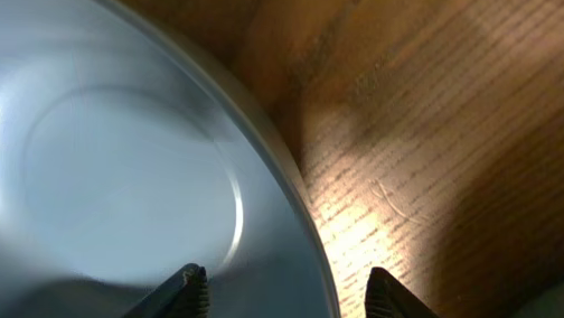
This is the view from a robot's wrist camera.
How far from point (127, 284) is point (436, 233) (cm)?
about 12.8 cm
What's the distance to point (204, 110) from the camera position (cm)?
about 12.1 cm
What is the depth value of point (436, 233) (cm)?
about 13.3 cm
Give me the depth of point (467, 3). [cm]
about 10.7 cm
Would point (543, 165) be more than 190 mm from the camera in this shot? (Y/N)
N
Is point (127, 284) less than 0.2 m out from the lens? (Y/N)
Y
